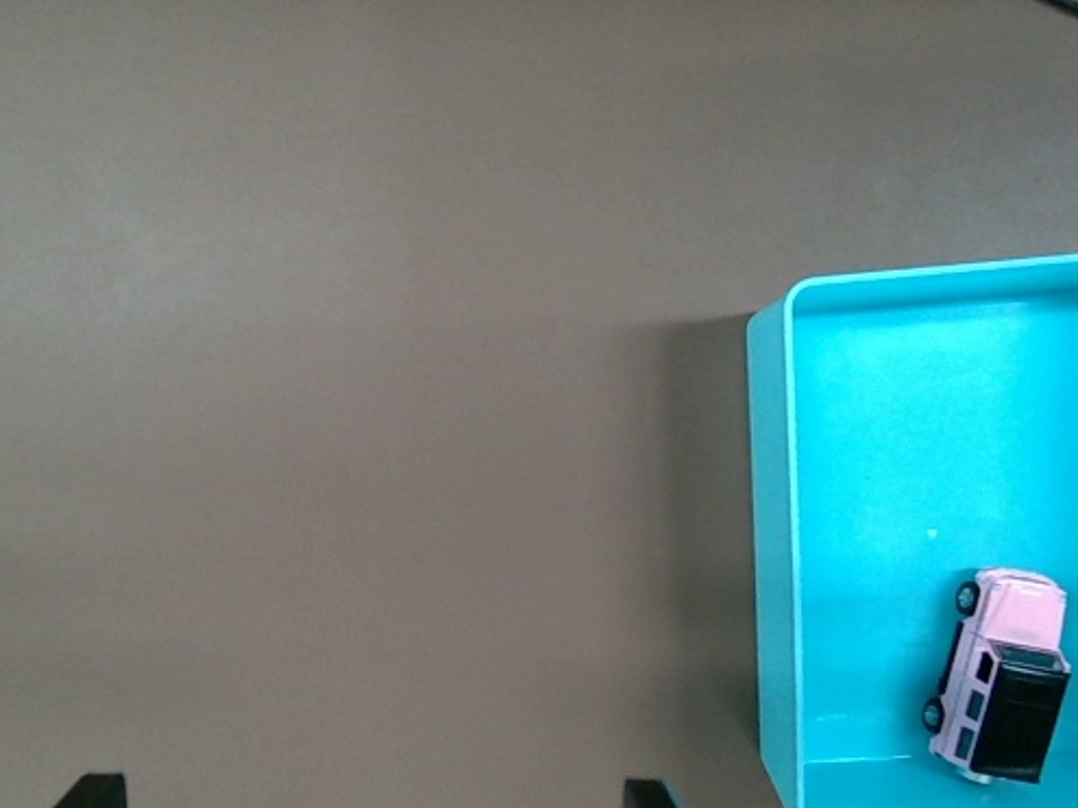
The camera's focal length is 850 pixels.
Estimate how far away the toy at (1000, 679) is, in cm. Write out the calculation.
Actual span ≈ 12.9 cm
Endpoints: (972, 778), (1031, 573)
Span in pixels = √((1031 - 972)² + (778 - 573)²) = 213 px
Distance from the camera = focal length · actual span / span in pixels = 850 · 12.9 / 213 = 51.5 cm
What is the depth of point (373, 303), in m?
0.535
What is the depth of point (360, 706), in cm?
57.1
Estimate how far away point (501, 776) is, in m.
0.571
